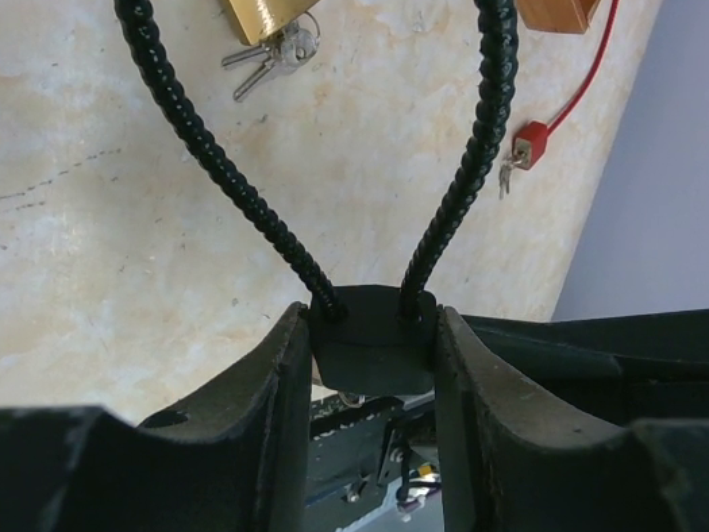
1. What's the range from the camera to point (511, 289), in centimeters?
58.5
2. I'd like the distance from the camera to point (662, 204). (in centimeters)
66.5
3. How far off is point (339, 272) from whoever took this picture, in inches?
14.0
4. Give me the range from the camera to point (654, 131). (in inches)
26.2
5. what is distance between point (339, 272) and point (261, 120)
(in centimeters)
12.4
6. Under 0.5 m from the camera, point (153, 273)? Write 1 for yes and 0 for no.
1
